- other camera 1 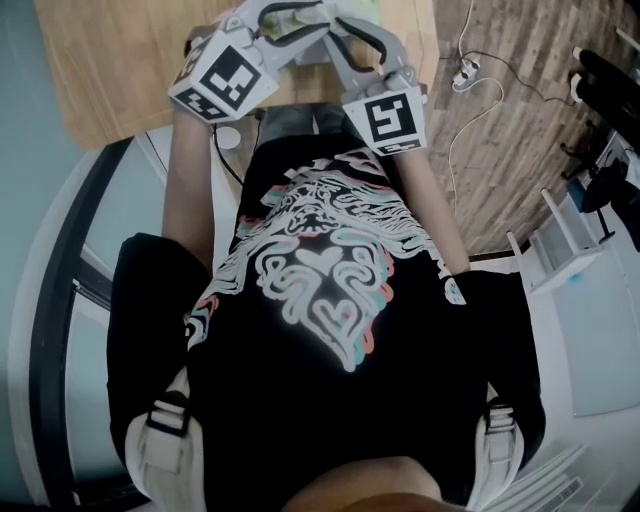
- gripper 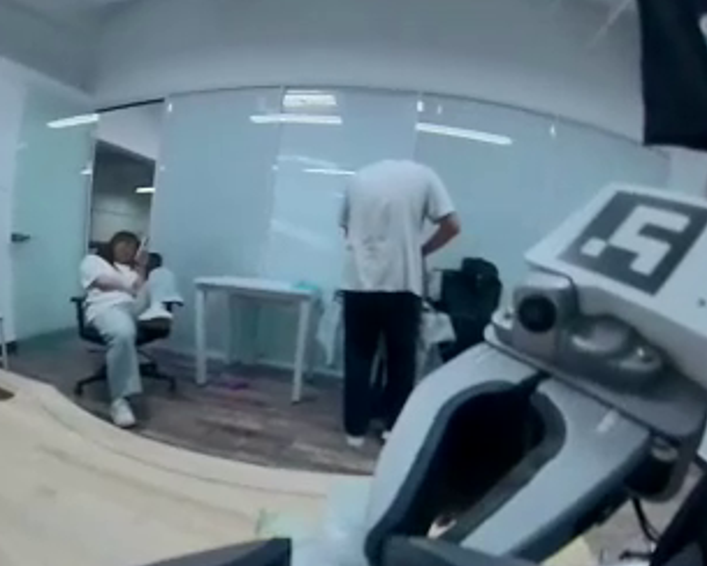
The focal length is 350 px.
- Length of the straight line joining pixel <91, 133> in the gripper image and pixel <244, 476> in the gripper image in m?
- 4.26 m
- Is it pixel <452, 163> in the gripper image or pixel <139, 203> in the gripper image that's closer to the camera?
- pixel <452, 163> in the gripper image
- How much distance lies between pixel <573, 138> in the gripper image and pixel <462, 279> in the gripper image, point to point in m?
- 1.69 m
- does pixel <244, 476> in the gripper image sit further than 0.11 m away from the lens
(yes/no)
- yes
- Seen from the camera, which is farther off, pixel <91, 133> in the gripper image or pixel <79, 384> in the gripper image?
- pixel <91, 133> in the gripper image
